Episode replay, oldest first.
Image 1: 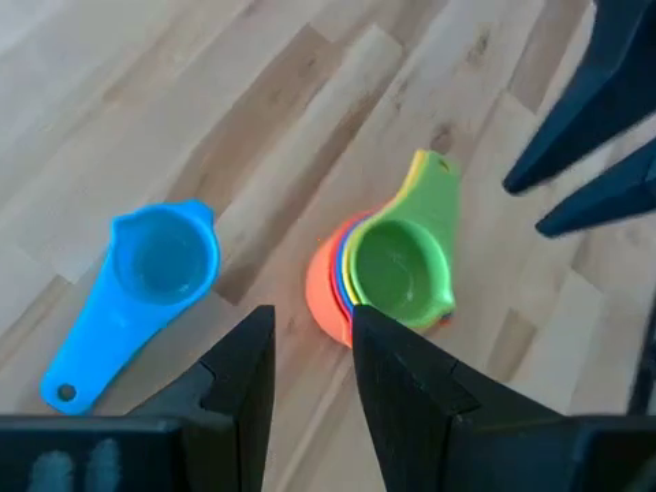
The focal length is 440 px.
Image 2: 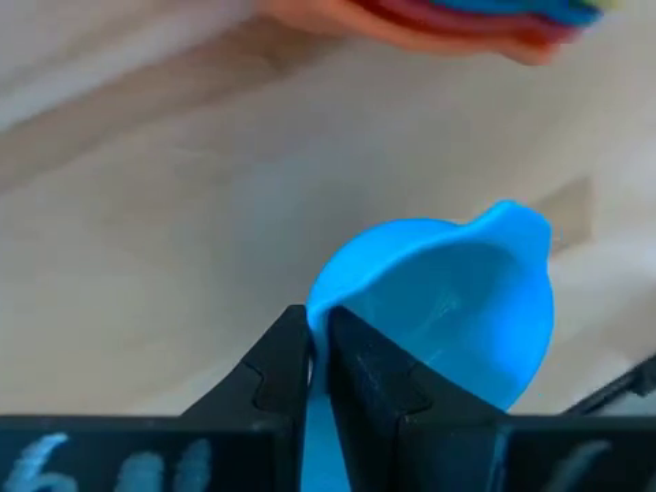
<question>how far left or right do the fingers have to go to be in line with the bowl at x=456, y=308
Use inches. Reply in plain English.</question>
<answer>About 1.6 inches to the right, I think.</answer>
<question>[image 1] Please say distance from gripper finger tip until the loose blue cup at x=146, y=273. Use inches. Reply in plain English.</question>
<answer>About 7.5 inches straight-line.</answer>
